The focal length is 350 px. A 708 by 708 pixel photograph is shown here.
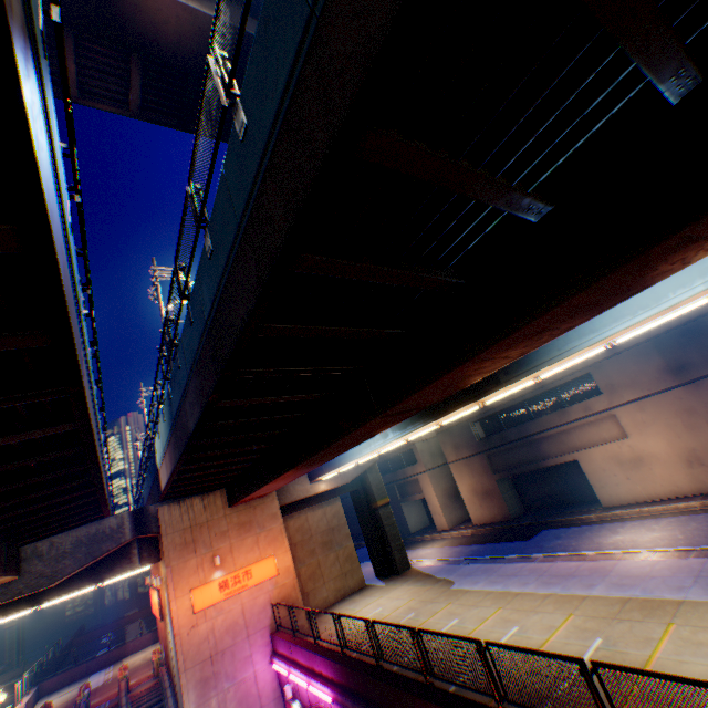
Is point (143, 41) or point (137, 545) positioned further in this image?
point (137, 545)

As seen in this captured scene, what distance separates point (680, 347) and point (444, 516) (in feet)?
80.3

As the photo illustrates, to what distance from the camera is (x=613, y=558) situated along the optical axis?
15.9 meters

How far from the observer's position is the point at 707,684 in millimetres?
5066

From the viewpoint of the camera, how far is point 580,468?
88.0ft

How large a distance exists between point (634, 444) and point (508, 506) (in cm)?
1157

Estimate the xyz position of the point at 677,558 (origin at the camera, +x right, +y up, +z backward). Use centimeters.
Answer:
(1270, -801, -1389)

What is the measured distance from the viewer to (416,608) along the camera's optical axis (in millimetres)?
17562

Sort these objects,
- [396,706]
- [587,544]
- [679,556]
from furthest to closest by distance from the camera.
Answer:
[587,544], [679,556], [396,706]

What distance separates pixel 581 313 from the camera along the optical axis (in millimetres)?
5938

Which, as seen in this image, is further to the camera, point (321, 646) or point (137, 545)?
point (137, 545)

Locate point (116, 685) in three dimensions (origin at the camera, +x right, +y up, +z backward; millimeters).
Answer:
(-15250, -21293, -22750)

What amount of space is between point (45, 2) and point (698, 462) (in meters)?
34.8

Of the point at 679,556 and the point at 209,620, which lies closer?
the point at 679,556

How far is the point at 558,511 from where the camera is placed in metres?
26.7

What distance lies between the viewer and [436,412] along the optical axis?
46.8 feet

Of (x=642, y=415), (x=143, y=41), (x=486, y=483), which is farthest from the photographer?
(x=486, y=483)

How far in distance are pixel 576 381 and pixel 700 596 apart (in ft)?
55.4

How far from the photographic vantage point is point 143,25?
12.3 m

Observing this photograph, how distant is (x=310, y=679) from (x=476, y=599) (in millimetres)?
7873

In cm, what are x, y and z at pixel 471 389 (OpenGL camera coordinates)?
(426, -130, -1280)

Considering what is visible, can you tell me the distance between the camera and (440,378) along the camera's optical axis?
7016mm

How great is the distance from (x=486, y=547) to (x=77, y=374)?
2740cm
